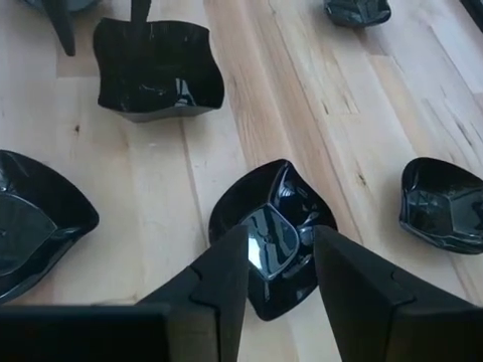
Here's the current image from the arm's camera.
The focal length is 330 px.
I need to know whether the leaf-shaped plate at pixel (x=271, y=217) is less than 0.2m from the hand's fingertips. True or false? True.
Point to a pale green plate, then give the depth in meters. Not in the image.
